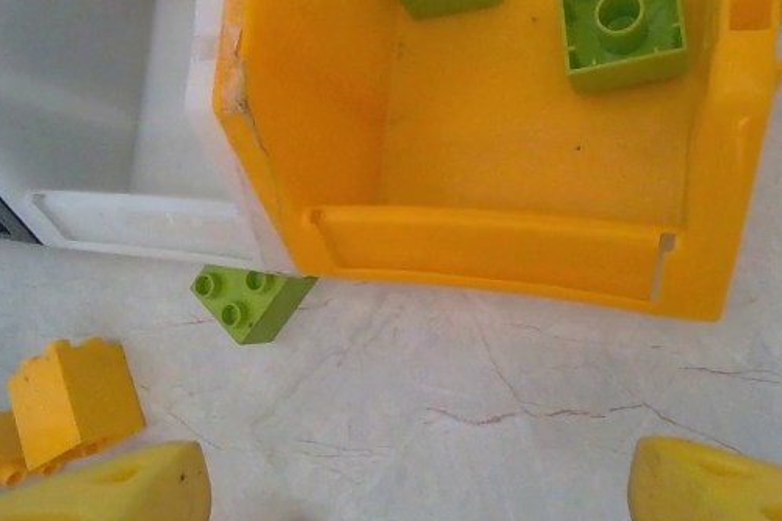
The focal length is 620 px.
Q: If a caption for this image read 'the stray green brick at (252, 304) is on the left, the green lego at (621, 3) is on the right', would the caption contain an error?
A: no
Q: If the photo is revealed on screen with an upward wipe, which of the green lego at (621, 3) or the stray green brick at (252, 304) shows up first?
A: the stray green brick
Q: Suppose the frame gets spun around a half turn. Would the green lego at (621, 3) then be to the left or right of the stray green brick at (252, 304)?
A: left
